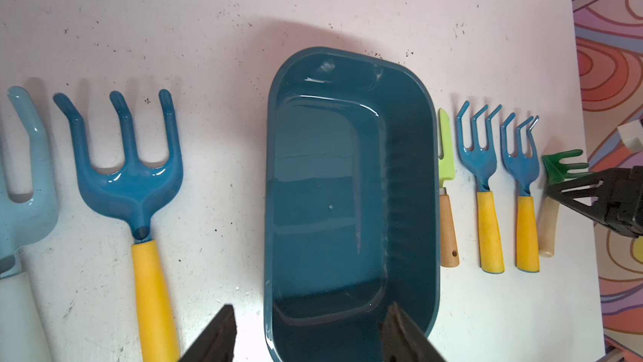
the light blue fork located at column 15, row 318 lateral offset: left by 19 cm
